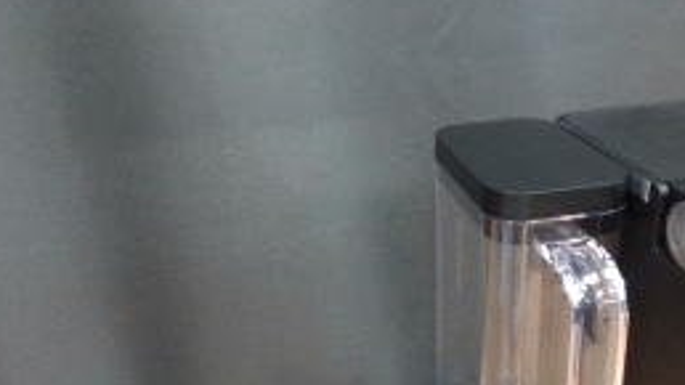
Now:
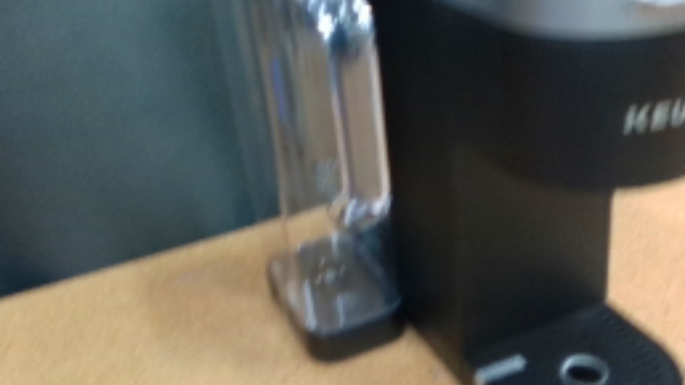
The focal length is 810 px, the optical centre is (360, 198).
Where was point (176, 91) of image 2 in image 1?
[370, 284]
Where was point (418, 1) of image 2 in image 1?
[682, 279]
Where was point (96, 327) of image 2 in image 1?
out of view
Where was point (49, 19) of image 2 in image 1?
[262, 204]
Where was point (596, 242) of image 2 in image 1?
out of view
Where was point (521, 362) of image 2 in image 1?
out of view
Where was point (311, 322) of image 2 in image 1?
out of view
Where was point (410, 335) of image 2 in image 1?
out of view
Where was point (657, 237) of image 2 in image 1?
out of view
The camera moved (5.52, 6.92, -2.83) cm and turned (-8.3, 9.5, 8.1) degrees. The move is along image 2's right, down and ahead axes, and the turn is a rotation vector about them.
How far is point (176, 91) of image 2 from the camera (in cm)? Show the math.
Match in image 1: (370, 284)
Lens distortion: small
Corrected for the turn = (370, 284) rotated by (8.3, -9.5, -8.1) degrees = (239, 174)
Disparity in y = 174 - 91 = 83 px
Pixels from centre = 174 - 198 = -24 px
Depth = (focal length * move down - pixels from centre * move ahead) / disparity = (810 * 6.92 - (-24) * (-2.83)) / 83 = (5605.2 - 67.92) / 83 = 5537.28 / 83 = 66.7 cm
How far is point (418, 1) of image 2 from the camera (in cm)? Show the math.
Match in image 1: (682, 279)
Lens distortion: small
Corrected for the turn = (682, 279) rotated by (8.3, -9.5, -8.1) degrees = (535, 126)
Disparity in y = 126 - 1 = 125 px
Pixels from centre = 126 - 198 = -72 px
Depth = (focal length * move down - pixels from centre * move ahead) / disparity = (810 * 6.92 - (-72) * (-2.83)) / 125 = (5605.2 - 203.76) / 125 = 5401.44 / 125 = 43.2 cm
